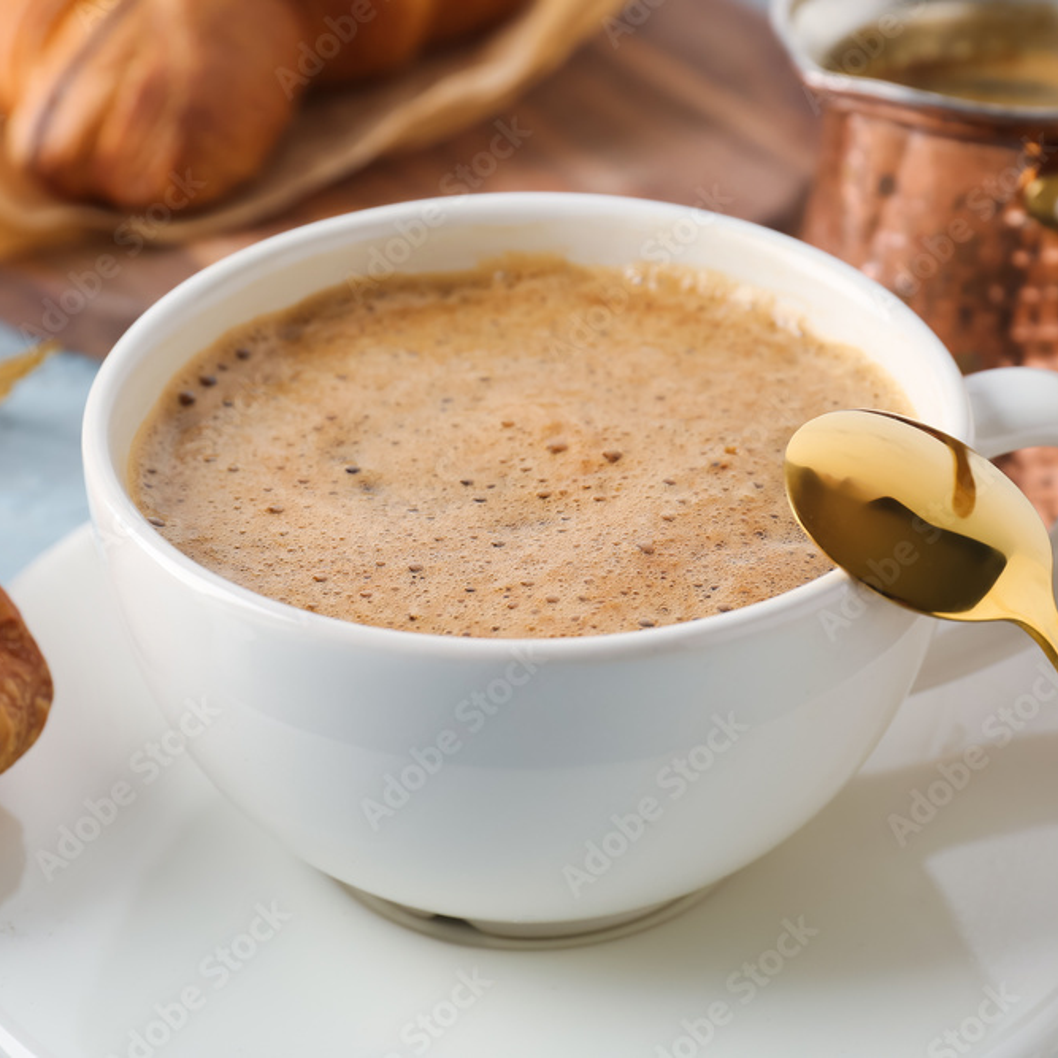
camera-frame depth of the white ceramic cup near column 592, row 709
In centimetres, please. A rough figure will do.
24
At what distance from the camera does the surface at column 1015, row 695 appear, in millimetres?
303
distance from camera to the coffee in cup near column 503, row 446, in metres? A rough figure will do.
0.29
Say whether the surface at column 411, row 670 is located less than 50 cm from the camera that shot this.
yep
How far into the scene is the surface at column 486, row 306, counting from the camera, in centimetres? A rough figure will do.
32
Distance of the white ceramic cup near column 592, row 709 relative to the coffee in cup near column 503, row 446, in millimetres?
53
